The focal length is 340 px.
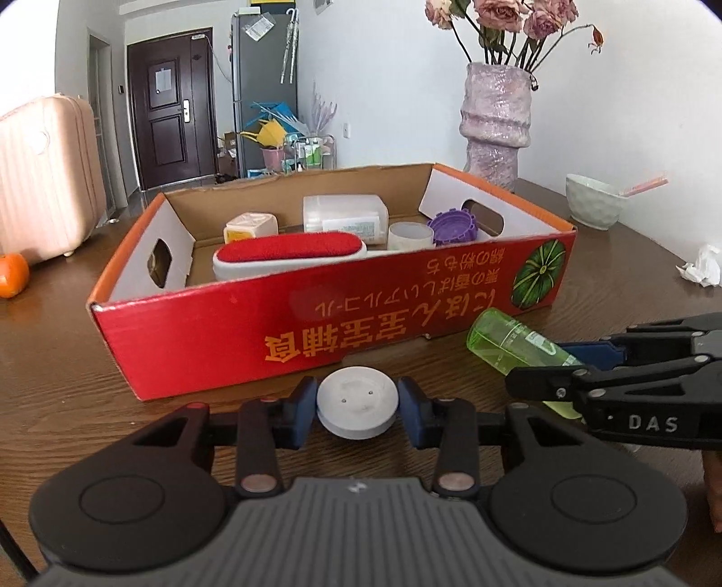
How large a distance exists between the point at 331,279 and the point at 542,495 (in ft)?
0.451

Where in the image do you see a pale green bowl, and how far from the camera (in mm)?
[594,206], 425 mm

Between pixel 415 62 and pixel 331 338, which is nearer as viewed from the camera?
pixel 331 338

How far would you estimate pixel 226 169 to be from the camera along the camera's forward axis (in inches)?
146.31

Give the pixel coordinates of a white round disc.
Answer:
(358, 402)

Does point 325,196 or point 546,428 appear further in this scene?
point 325,196

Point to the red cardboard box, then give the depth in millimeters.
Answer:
(316, 334), 187 millimeters

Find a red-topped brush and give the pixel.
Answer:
(289, 255)

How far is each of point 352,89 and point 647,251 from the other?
1.671 m

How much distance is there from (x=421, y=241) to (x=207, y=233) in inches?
9.05

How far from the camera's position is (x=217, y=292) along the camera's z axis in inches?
5.90

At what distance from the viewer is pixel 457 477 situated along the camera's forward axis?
0.200ft

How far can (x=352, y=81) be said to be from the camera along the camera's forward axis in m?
1.548

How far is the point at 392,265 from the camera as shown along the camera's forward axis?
178mm

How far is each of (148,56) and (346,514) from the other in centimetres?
510.2

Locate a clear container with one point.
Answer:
(345, 217)

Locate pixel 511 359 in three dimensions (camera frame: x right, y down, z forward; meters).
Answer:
(0.088, 0.033, 0.179)

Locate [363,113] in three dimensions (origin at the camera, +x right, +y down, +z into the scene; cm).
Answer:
(1.9, -96.5, 153.5)

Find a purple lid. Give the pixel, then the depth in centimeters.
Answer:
[454,228], 33.4 centimeters

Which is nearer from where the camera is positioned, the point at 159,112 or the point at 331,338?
the point at 331,338

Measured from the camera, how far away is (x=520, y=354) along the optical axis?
0.576 ft

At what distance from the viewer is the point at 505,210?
0.298m

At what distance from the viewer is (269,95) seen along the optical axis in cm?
247.9
